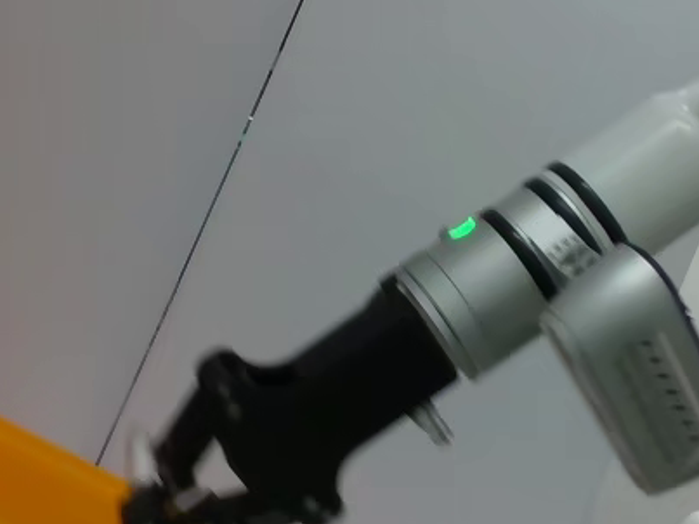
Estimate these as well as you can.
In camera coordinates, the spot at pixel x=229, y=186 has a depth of 941 millimetres.
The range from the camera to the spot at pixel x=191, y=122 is 858 millimetres.
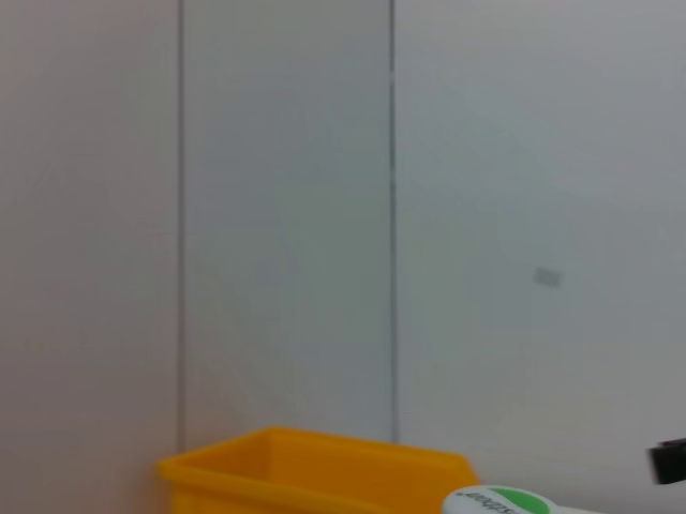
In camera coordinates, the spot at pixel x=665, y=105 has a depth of 741 millimetres.
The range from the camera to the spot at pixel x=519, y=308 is 808 millimetres.
